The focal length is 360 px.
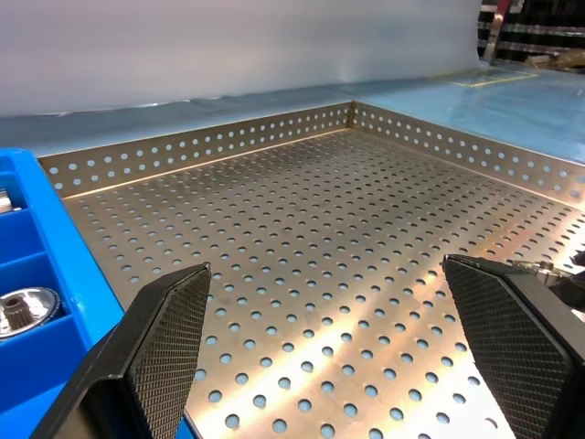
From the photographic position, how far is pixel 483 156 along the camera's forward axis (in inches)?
16.28

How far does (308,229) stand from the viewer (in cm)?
30.1

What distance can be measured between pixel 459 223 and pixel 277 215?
16.4 cm

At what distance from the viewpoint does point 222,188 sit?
1.162ft

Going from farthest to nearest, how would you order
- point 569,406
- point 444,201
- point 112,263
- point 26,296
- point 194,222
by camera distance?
point 444,201 → point 194,222 → point 112,263 → point 26,296 → point 569,406

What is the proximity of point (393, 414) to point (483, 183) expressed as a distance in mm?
310

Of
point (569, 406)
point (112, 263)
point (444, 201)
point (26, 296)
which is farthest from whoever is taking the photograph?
point (444, 201)

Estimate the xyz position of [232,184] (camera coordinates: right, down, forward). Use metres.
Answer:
(-0.061, -0.037, 0.363)

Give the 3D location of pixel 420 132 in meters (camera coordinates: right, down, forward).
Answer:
(0.163, -0.115, 0.463)

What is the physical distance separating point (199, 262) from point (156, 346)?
0.634 feet

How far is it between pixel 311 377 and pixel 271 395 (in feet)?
0.075

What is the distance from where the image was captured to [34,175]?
0.707 ft

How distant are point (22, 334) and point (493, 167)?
0.443 metres

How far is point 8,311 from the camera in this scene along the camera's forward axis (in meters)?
0.157

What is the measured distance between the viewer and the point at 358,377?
18.8 cm

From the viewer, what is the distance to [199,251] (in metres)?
0.268

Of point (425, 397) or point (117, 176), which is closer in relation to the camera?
point (425, 397)

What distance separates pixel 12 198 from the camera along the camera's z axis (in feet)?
0.788

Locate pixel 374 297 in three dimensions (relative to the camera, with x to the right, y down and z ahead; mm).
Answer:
(53, 50, 237)

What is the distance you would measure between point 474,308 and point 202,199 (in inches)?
11.12

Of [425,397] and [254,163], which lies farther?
[254,163]

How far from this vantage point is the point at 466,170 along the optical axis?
42.9cm

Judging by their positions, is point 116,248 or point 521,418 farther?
point 116,248
